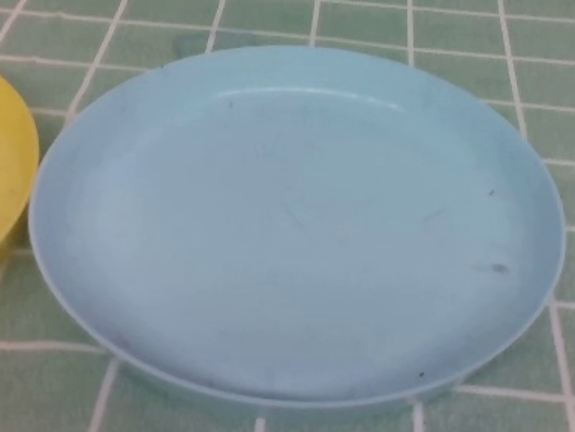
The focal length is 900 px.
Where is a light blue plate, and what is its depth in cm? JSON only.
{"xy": [297, 219], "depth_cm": 34.2}
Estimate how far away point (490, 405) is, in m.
0.29
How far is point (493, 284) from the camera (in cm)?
32.1
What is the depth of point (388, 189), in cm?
35.9
